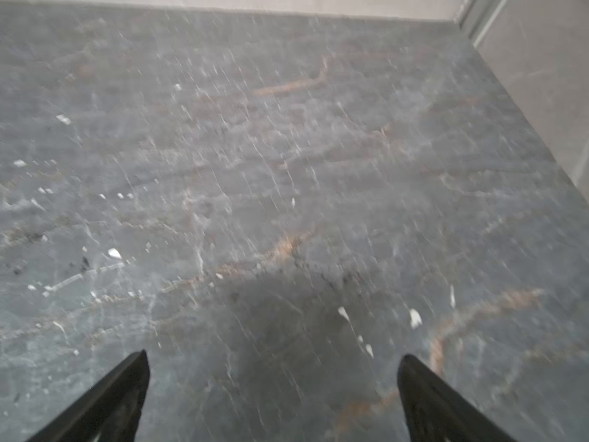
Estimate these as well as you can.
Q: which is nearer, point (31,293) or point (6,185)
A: point (31,293)
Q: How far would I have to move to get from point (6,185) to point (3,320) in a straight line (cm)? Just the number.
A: 10.5
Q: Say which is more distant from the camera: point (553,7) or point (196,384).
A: point (553,7)
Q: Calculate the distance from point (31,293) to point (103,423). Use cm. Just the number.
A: 15.3
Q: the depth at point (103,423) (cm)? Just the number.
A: 5.9
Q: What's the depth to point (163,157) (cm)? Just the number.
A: 21.5
